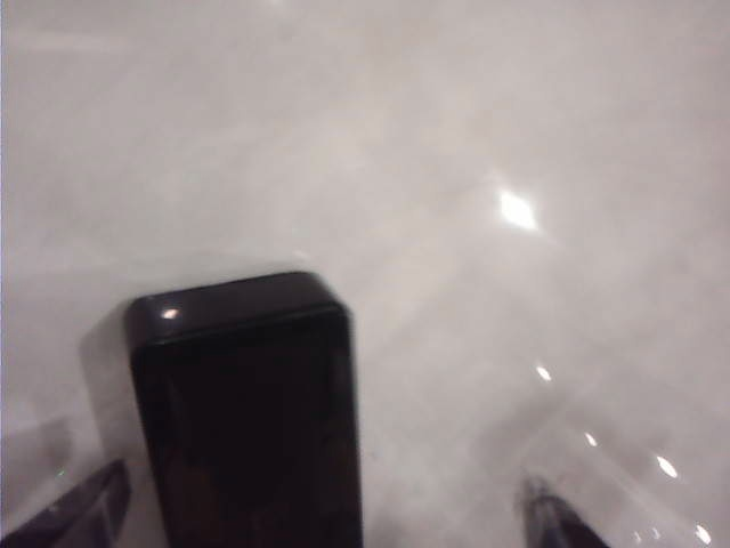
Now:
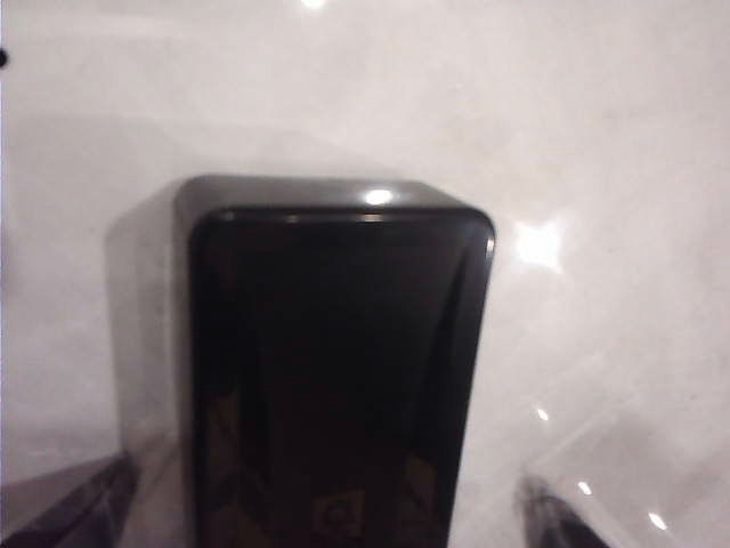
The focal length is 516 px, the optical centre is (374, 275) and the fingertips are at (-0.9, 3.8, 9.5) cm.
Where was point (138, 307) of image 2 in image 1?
[110, 391]
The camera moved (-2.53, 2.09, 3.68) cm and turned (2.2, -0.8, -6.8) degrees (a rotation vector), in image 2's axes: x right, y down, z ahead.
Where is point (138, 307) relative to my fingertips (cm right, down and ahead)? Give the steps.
Same point in image 1: (110, 391)
Lens distortion: small
Corrected for the turn = (110, 391) rotated by (-2.2, 0.8, 6.8) degrees = (104, 379)
Shift in y = 379 - 307 = 72 px
Pixels from centre = 379 - 275 = 104 px
Depth = (focal length * move down - pixels from centre * move ahead) / shift = (516 * 2.09 - 104 * 3.68) / 72 = (1078.44 - 382.72) / 72 = 695.72 / 72 = 9.7 cm
Right of the camera = (x - centre x) * depth / focal length = (138 - 374) * 9.7 / 516 = -4.4 cm
Down from the camera = (y - centre y) * depth / focal length = (307 - 275) * 9.7 / 516 = 0.6 cm
From the fingertips = (right, down, depth) - fingertips = (-4.4, 0.6, 9.7) - (-0.9, 3.8, 9.5) = (-3.5, -3.2, 0.2) cm
Between the fingers? no
